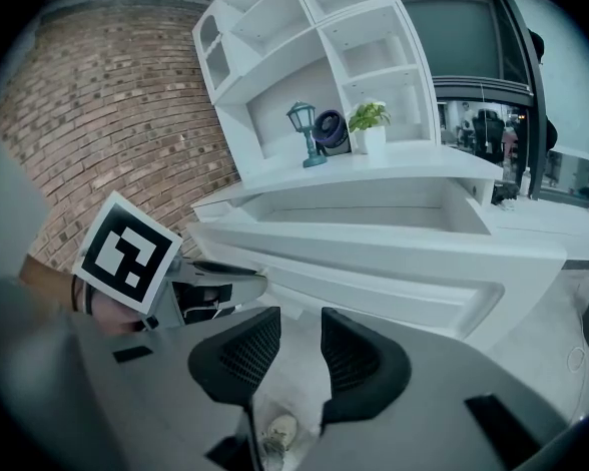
The distance from the camera to the drawer @ [379, 253] comes out to 11.4 cm.
The drawer @ [379, 253] and point [256, 273] are 14.1 cm apart.
For point [338, 119] versus point [356, 299], closer to the camera is point [356, 299].
Out of point [209, 288] and point [324, 143], the one further from the camera is point [324, 143].
A string stretched from point [338, 119] to point [324, 143] would measure 11.6 cm.
The z-distance from the camera to point [256, 273] is 18.5 cm.
